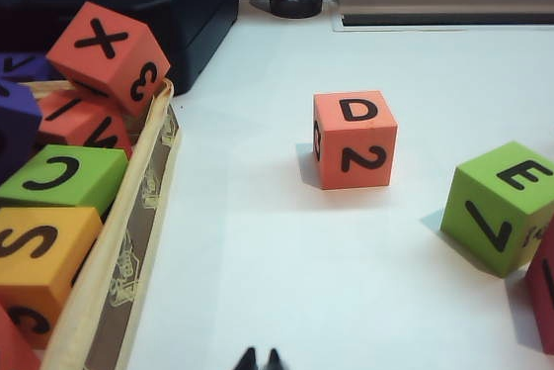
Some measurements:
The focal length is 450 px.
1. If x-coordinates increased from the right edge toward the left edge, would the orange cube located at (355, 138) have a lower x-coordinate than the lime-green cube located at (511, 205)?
No
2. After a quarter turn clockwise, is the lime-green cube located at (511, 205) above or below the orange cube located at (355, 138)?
Below
